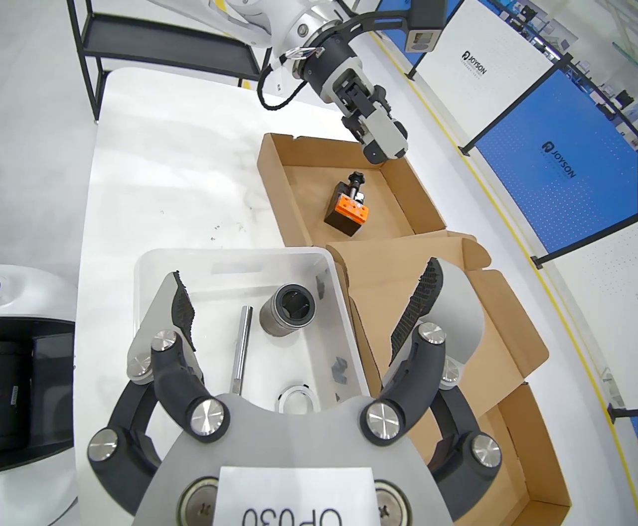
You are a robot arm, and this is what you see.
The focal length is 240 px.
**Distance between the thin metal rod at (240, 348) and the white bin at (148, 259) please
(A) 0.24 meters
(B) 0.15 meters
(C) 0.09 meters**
(B)

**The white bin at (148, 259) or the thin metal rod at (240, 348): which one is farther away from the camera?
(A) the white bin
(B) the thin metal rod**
(B)

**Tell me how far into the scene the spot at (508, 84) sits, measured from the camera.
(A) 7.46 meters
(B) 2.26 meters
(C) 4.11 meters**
(B)

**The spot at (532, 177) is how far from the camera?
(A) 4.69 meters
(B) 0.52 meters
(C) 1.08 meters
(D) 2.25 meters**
(D)

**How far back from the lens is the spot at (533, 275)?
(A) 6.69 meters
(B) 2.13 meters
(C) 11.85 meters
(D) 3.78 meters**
(B)

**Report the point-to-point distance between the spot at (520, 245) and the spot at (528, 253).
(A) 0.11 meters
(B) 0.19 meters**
(A)

